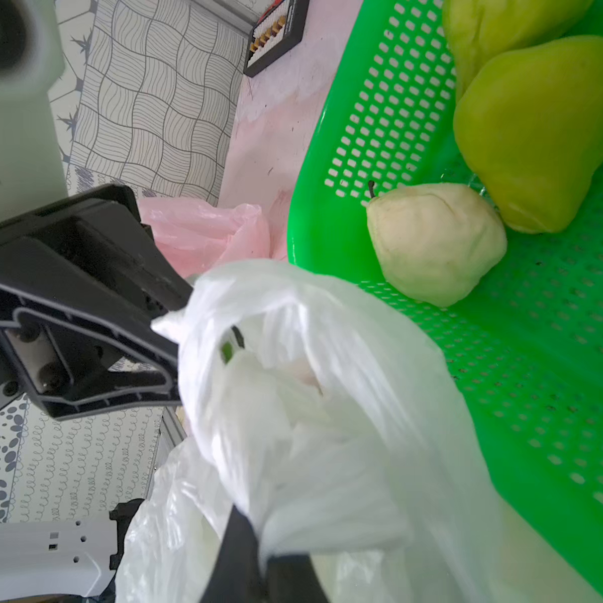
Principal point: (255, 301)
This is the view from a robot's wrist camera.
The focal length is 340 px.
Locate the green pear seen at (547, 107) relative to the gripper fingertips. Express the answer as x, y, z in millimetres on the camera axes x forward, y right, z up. 59, 133, 131
